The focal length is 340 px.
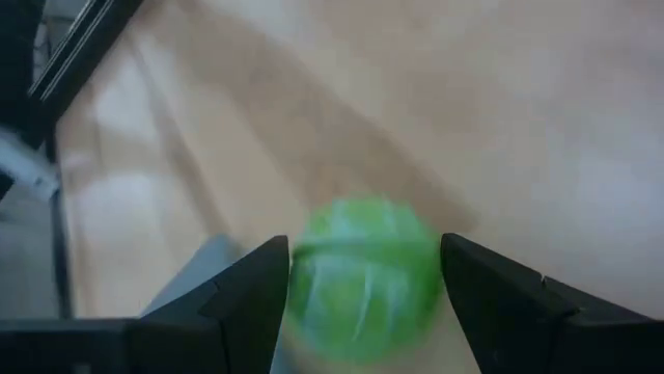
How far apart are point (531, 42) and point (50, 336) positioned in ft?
0.513

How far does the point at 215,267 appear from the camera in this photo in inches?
6.20

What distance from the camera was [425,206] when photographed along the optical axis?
0.421 feet

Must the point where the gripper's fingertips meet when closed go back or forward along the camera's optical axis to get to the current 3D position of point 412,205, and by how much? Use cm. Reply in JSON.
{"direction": "forward", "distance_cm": 2.2}

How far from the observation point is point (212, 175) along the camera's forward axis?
0.667 ft

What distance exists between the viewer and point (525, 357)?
66 millimetres

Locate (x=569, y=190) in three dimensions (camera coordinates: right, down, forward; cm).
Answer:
(7.5, 0.1, 10.5)

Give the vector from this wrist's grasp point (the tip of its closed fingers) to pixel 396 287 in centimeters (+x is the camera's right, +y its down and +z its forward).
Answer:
(0.8, 1.0, -1.2)

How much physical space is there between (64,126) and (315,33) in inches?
13.43

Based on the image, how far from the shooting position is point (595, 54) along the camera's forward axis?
11.4 cm

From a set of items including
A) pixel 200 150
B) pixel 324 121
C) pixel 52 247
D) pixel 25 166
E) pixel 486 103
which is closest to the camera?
pixel 486 103

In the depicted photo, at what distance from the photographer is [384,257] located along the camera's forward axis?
0.099 metres

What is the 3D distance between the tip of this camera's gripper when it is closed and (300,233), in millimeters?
53

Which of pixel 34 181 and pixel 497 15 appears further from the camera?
pixel 34 181

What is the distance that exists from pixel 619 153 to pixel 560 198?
0.83 inches

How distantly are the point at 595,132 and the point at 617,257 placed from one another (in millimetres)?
39

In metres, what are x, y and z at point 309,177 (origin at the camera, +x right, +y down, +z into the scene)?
(-0.011, -0.006, 0.163)

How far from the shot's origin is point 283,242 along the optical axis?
10.1 cm

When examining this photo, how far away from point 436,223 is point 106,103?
347mm

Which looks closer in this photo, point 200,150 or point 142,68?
point 200,150

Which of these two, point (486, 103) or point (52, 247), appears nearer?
point (486, 103)

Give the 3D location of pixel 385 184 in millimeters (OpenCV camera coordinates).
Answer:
(22, -2, 140)

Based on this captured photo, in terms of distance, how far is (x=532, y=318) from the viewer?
63 millimetres

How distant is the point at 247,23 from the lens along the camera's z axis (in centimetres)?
23.6

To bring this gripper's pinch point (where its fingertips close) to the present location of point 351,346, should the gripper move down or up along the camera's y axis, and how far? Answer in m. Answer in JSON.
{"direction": "down", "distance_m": 0.027}

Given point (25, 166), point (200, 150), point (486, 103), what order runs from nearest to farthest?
point (486, 103) → point (200, 150) → point (25, 166)

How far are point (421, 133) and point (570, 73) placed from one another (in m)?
0.054
